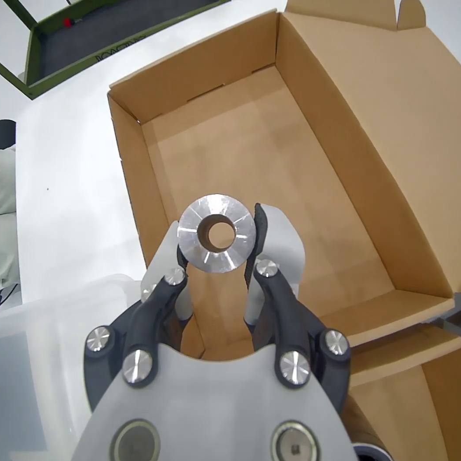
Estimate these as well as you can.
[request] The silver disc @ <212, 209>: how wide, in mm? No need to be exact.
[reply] Around 39 millimeters.
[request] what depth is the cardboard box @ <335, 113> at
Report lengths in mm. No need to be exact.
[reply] Around 196 millimeters.
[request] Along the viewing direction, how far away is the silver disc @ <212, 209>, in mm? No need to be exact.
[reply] Around 105 millimeters.
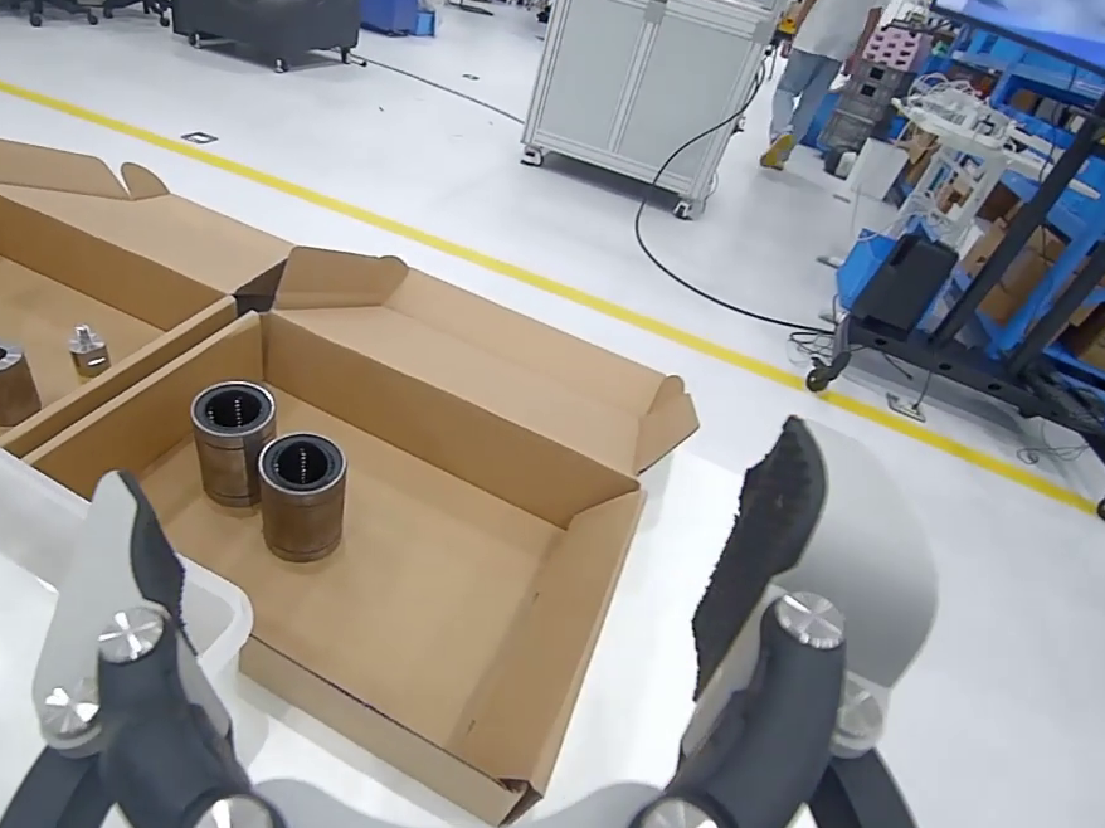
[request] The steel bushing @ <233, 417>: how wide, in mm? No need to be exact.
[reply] Around 42 millimeters.
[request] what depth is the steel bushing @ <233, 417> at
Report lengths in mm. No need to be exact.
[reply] Around 409 millimeters.
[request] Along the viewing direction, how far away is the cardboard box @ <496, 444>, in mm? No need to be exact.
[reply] Around 457 millimeters.
